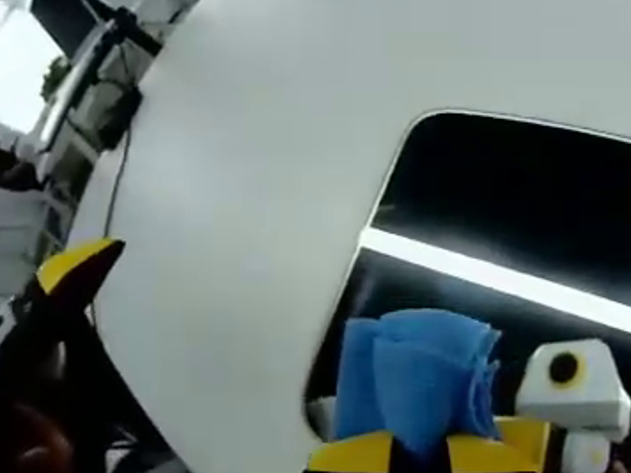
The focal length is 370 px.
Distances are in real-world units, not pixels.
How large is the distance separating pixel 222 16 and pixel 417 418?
51.1cm

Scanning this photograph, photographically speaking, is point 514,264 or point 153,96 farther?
point 153,96

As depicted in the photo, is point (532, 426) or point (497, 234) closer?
point (532, 426)

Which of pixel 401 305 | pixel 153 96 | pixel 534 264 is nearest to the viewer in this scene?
pixel 534 264

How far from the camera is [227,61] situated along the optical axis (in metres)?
0.344

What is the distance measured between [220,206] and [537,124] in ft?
0.647

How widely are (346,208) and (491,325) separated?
0.298ft

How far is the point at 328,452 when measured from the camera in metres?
0.086

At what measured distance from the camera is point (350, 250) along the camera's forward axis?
0.172m

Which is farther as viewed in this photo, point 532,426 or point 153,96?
point 153,96

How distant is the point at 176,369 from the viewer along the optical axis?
0.228 m

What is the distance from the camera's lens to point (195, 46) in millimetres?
439

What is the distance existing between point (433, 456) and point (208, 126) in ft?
0.975

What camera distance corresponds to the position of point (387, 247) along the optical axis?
15.4cm

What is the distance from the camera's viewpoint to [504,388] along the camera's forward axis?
107 millimetres

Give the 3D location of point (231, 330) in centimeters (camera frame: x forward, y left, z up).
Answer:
(20.4, 4.9, -5.2)

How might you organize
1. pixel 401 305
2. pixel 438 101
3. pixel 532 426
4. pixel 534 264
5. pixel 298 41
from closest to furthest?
pixel 532 426, pixel 534 264, pixel 401 305, pixel 438 101, pixel 298 41

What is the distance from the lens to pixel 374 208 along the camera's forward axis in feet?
0.540

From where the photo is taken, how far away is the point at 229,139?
276 mm

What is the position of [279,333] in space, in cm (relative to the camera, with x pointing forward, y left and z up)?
(18.2, 1.9, -4.8)

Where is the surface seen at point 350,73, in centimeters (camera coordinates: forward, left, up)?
(21.9, -1.8, 10.3)

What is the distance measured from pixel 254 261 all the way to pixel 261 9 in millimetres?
305

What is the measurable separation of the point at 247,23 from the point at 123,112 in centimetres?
24.6
